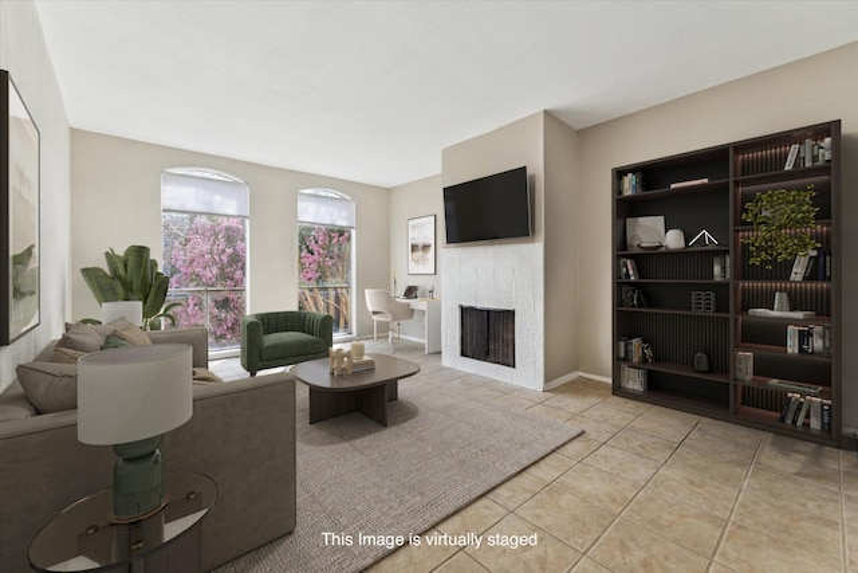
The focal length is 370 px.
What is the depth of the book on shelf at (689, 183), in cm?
317.2
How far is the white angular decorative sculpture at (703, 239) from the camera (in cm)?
322.1
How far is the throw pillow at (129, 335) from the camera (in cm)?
242.2
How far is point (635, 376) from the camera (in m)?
3.56
